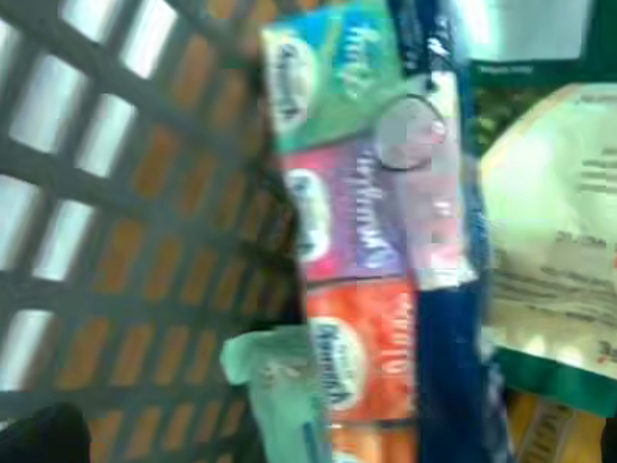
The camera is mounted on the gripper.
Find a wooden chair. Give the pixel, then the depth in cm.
Not found

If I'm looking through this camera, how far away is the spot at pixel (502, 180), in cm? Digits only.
20.5

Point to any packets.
(357, 282)

